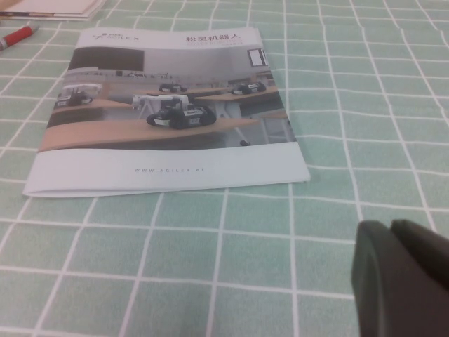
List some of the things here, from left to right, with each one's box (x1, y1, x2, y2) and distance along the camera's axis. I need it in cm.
1. red pen: [0, 26, 39, 51]; 52.3 cm
2. white paper booklet: [24, 28, 310, 197]; 39.2 cm

